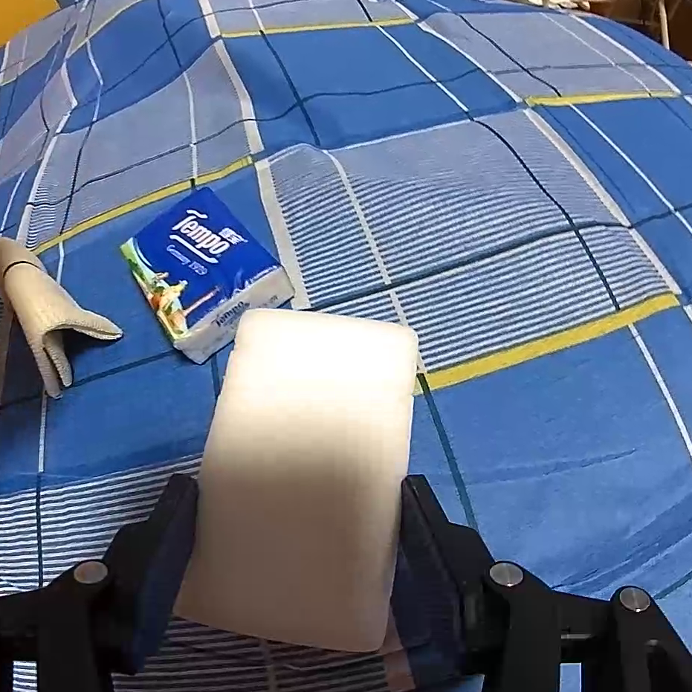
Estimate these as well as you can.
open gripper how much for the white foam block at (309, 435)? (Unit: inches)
2.1 inches
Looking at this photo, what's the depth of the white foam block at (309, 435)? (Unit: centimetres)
12.2 centimetres
